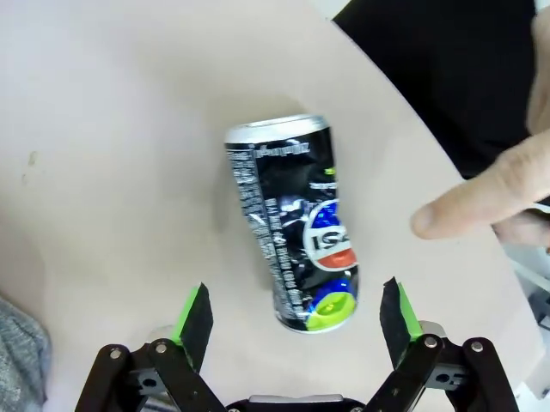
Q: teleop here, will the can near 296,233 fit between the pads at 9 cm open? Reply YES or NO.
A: YES
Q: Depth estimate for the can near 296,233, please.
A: Roughly 14.3 cm from the viewpoint.
